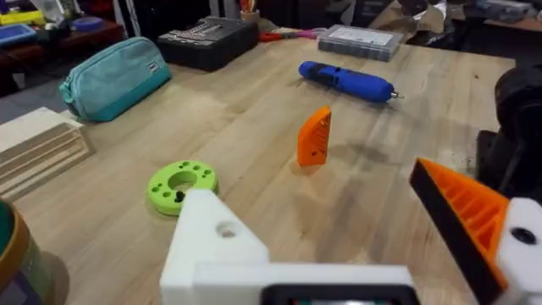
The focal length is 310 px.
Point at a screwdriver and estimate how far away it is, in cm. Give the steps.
Location: (366, 85)
Opposite edges: (301, 64), (400, 98)
Size in pixels = √((400 - 301)² + (98 - 64)²) = 105 px
Actual size ≈ 21.5 cm
Depth = focal length · actual size / size in pixels = 310 · 21.5 / 105 = 63.5 cm
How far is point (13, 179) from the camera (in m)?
0.41
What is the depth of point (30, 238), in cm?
26.5
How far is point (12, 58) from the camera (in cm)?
115.2
